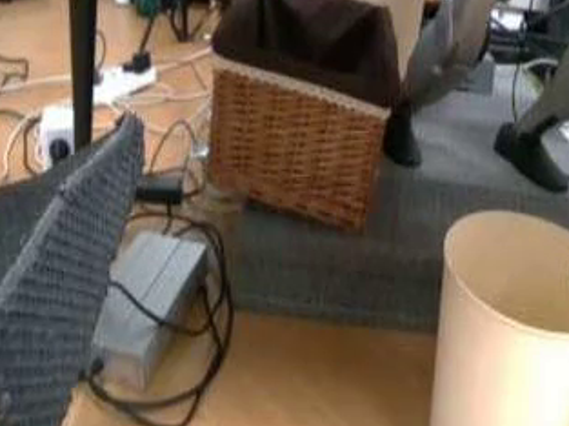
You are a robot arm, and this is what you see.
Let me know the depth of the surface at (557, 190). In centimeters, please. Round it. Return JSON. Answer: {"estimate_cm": 125}
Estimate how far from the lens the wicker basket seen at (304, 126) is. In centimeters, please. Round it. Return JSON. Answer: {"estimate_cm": 101}
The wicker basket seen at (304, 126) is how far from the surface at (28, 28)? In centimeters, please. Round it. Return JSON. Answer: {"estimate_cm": 155}
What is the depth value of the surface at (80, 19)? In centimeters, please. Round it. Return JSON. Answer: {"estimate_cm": 101}
